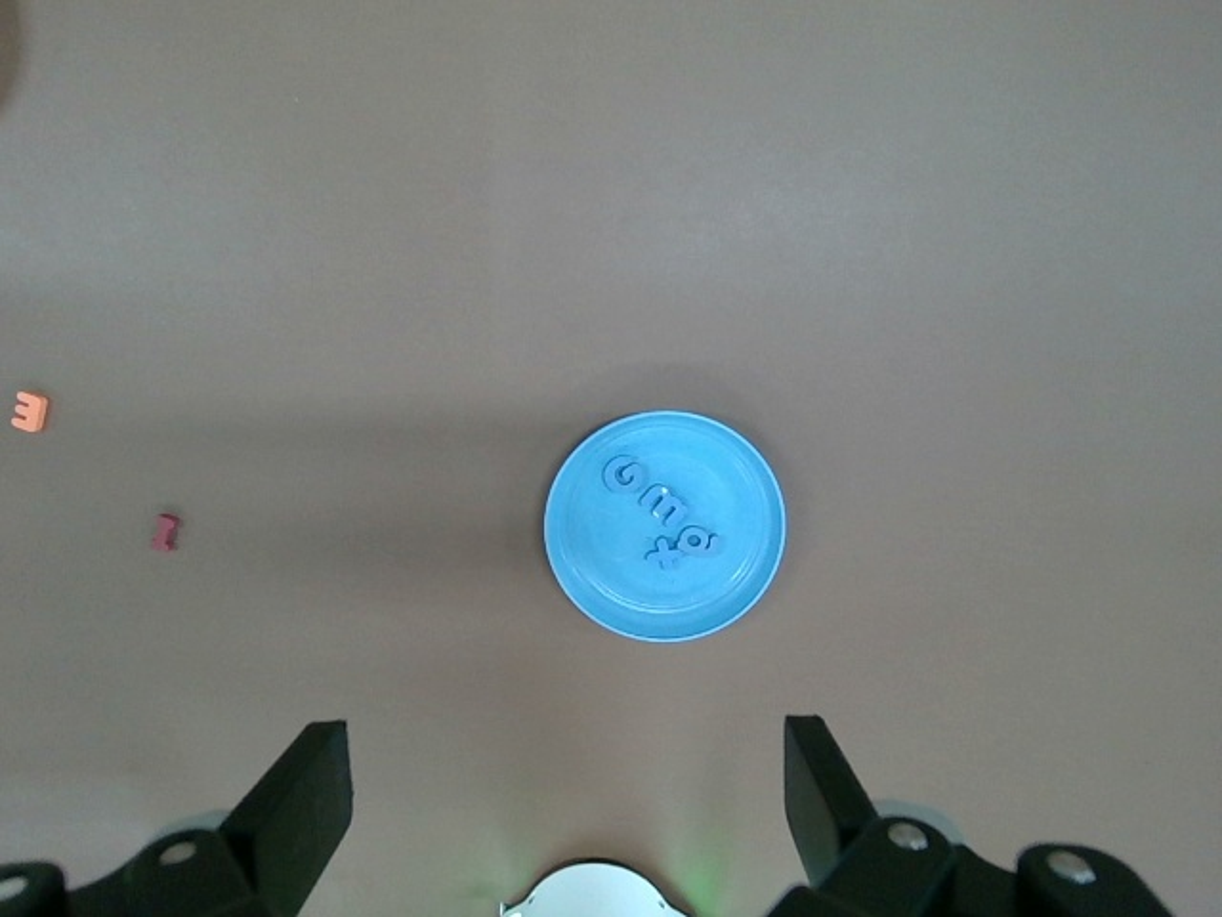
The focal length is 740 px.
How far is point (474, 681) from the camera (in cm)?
66.6
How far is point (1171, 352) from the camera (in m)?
0.590
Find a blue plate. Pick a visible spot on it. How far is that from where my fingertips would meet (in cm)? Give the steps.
Where the fingertips would meet: at (566, 730), depth ~ 16.4 cm
Blue plate: at (663, 520), depth ~ 62.4 cm
Forward = object depth - fingertip depth = 62.4 - 16.4 = 46.0 cm
Right of the fingertips ~ 5.1 cm
Down from the fingertips ~ -1.0 cm
Distance = sqrt(forward**2 + right**2 + down**2) = sqrt(46.0**2 + 5.1**2 + (-1.0)**2) = 46.3 cm
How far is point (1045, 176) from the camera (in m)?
0.565
